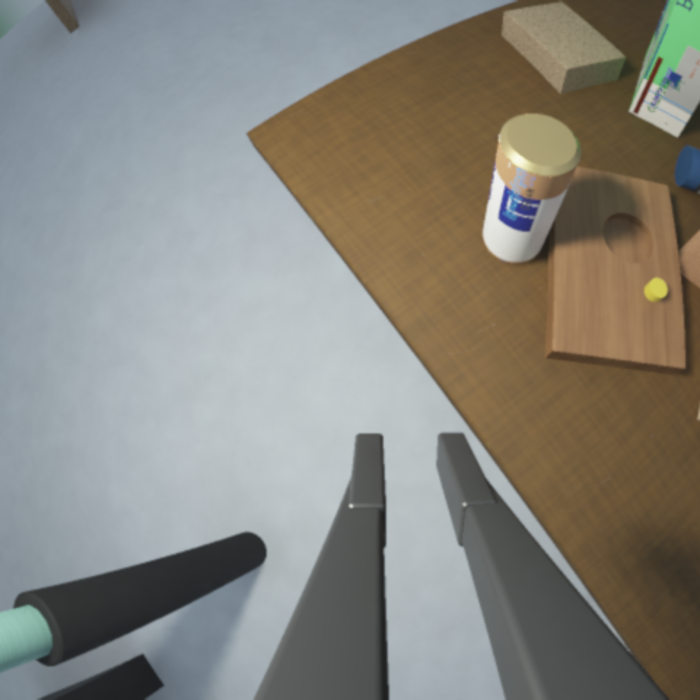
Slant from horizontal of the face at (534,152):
0°
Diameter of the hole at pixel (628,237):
50 mm
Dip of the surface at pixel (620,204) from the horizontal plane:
1°
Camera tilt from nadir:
18°
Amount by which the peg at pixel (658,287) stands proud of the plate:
11 mm
